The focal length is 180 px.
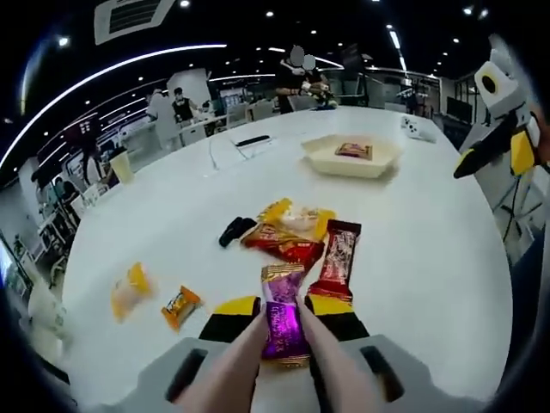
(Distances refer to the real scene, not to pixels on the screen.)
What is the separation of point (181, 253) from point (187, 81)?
229.78 inches

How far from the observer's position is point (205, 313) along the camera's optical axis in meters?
0.13

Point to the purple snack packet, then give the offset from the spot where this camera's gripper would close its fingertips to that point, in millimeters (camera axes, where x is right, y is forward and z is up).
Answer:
(282, 320), offset (4, -28, -15)

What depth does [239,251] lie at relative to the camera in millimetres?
192

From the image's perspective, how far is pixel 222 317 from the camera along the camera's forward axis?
0.252 feet

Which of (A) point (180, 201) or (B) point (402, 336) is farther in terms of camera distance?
(A) point (180, 201)

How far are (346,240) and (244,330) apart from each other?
5.07 inches

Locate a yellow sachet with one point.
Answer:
(129,290)

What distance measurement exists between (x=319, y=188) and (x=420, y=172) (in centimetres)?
23.5

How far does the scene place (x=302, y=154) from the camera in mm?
417

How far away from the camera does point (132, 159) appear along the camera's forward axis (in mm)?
1228

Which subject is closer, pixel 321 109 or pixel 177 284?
pixel 177 284

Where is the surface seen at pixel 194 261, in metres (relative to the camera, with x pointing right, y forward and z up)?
(-0.096, 0.185, -0.057)

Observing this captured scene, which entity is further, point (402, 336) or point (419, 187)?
point (419, 187)

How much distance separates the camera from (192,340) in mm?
57

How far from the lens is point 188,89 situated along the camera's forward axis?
154.53 inches

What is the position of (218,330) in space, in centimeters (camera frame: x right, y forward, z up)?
(-2.8, 6.7, -5.4)

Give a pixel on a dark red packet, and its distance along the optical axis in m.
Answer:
(337,258), 0.151 m

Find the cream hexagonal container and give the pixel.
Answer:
[322,159]

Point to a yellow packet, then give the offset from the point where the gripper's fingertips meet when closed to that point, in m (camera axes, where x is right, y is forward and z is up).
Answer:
(296,219), offset (0.022, 0.078, 0.041)

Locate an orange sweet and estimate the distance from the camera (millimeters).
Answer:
(180, 306), 130 millimeters

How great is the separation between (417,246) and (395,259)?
1.45 inches

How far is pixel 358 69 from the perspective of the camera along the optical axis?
147.3 centimetres
